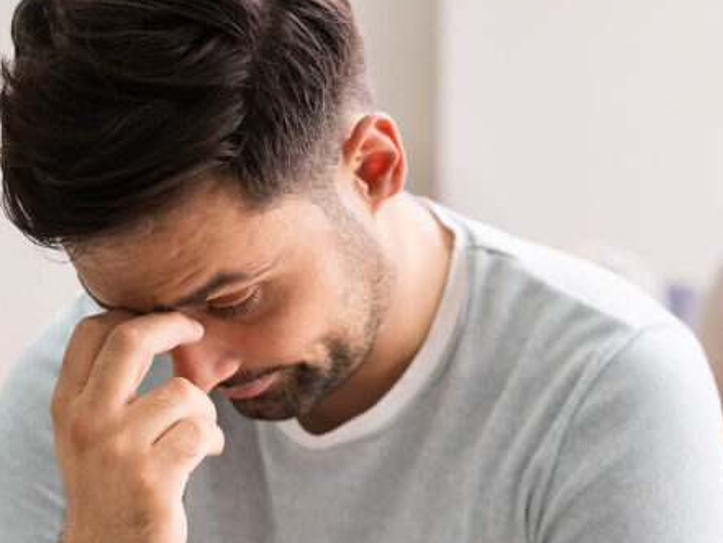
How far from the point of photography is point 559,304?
108 cm

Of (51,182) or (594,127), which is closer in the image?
(51,182)

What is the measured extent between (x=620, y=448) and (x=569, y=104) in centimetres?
228

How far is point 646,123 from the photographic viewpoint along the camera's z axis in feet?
10.5

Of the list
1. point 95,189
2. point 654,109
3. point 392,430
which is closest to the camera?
point 95,189

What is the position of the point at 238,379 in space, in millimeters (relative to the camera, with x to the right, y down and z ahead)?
(-83, 74, 1021)

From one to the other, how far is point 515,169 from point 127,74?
7.94 feet

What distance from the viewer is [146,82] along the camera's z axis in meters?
0.87

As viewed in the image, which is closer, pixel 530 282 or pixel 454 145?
pixel 530 282

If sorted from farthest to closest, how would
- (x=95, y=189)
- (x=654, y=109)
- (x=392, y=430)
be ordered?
(x=654, y=109) > (x=392, y=430) > (x=95, y=189)

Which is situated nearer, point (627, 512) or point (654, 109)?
point (627, 512)

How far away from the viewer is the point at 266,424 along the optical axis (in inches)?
44.5

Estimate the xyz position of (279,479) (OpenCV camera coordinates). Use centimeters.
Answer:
(-6, 16, 112)

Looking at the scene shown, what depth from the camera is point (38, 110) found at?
0.89 m

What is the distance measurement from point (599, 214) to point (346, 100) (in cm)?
229

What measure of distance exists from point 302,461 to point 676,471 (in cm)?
28

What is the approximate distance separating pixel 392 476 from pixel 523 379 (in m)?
0.12

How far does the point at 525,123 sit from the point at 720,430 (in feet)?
7.34

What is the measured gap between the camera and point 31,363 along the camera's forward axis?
1.18m

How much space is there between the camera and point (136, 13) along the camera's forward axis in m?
0.87

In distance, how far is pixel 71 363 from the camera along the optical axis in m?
1.00

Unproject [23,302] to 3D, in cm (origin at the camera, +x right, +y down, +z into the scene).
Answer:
(-82, 8, 372)

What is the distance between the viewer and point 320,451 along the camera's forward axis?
3.62 ft
